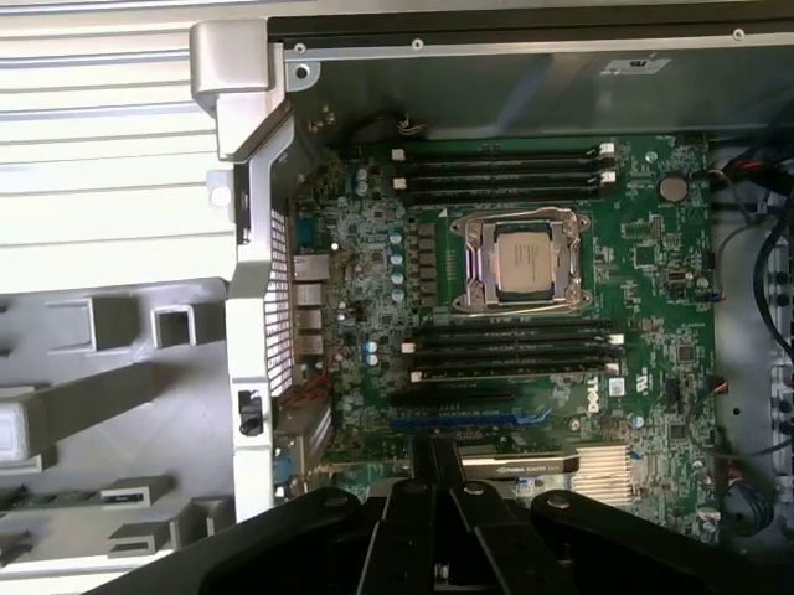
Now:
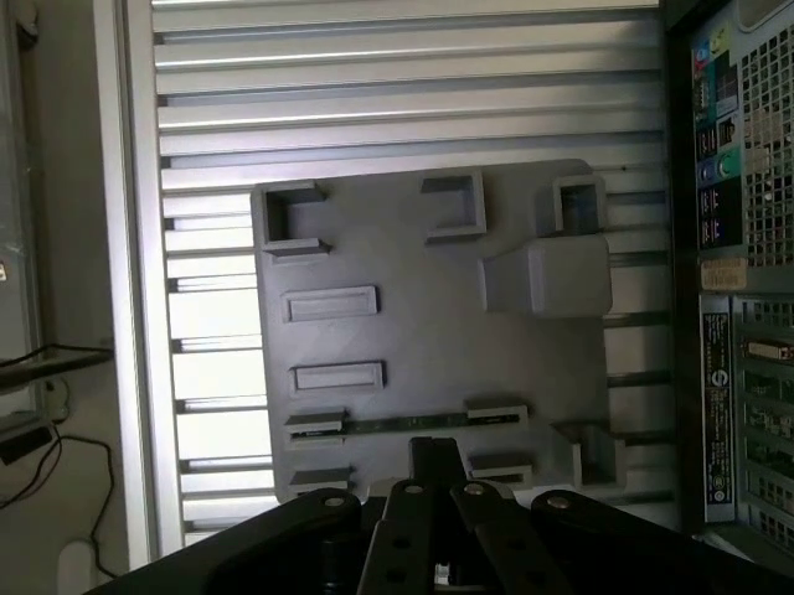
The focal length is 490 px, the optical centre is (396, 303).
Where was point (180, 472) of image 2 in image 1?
out of view
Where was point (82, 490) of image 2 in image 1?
out of view
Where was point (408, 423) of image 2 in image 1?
[66, 497]
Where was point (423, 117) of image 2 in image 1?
[91, 242]
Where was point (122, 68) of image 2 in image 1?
out of view
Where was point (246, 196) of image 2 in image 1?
out of view
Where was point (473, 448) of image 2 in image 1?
[123, 518]
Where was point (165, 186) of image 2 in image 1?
out of view
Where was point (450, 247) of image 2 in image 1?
[105, 352]
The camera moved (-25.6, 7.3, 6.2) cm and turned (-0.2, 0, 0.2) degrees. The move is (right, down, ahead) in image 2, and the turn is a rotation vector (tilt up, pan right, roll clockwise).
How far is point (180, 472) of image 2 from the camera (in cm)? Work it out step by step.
Match in image 1: out of view, so can't triangulate
Depth by eye ≈ 32.0 cm
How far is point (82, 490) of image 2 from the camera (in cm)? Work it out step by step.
Match in image 1: out of view, so can't triangulate
Depth by eye ≈ 112.5 cm
